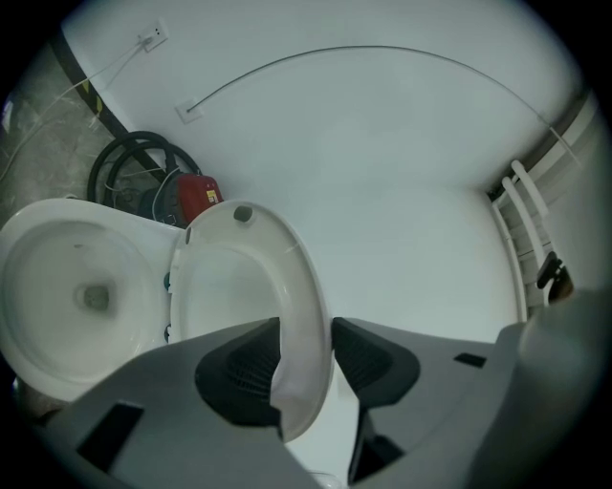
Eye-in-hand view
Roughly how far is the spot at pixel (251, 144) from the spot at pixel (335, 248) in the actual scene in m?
roughly 0.65 m
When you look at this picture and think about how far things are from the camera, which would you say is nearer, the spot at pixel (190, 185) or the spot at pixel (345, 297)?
the spot at pixel (190, 185)
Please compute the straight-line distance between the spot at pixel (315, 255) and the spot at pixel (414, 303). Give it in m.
roughly 0.59 m
